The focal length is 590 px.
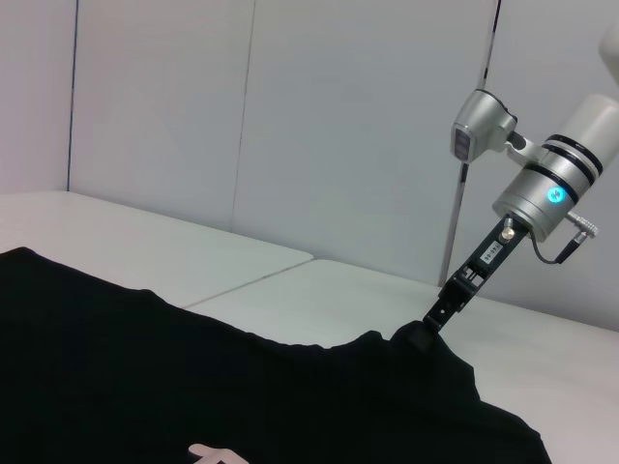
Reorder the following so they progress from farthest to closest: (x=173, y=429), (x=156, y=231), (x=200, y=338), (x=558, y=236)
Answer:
(x=156, y=231) > (x=558, y=236) > (x=200, y=338) > (x=173, y=429)

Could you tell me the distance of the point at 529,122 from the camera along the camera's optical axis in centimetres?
76.2

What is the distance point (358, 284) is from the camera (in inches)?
31.41

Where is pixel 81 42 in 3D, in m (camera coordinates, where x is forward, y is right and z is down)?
(1.063, -0.394, -0.347)

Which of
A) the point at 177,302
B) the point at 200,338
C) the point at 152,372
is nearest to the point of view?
the point at 152,372

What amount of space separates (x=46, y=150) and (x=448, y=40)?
725mm

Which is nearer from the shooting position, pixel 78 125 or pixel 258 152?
pixel 258 152

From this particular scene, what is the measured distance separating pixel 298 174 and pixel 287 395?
0.50 m

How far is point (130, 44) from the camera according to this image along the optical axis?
3.339 ft

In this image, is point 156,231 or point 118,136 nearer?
point 156,231

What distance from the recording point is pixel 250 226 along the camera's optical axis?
3.170 feet

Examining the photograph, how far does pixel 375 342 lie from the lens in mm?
564

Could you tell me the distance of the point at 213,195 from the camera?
0.99m

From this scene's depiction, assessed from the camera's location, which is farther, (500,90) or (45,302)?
(500,90)

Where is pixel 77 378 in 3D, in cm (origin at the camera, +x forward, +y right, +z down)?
(44.8, -16.9, 10.8)

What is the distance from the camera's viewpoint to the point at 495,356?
0.61m

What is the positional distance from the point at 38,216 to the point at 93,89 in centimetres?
27.9

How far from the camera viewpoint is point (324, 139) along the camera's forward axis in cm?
88.6

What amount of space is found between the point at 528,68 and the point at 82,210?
719mm

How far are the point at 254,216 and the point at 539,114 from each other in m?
0.45

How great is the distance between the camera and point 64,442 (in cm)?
37.1

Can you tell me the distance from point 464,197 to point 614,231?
0.609 ft

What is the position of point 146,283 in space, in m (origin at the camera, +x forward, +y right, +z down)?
(0.682, -0.180, 0.056)
